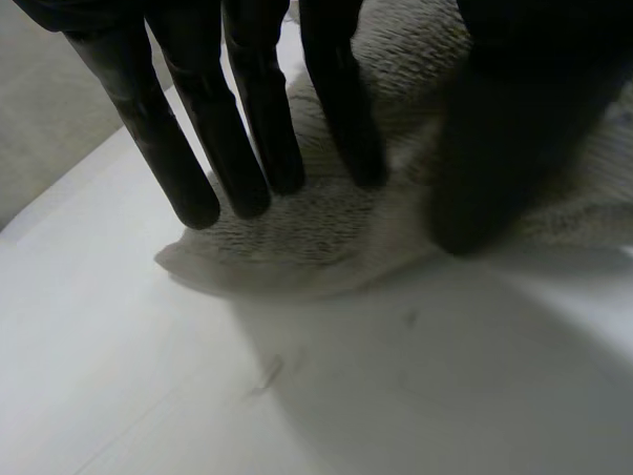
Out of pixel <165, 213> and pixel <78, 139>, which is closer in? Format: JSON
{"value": "pixel <165, 213>"}
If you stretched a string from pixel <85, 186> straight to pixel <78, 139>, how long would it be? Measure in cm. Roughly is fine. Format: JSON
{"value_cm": 17}
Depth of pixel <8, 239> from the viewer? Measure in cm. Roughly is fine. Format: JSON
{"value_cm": 49}
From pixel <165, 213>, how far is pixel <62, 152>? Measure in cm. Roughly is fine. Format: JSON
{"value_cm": 42}
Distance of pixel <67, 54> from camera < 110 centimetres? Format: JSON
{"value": true}
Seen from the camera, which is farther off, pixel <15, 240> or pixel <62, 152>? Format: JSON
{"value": "pixel <62, 152>"}
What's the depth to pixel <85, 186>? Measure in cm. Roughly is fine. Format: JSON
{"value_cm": 46}
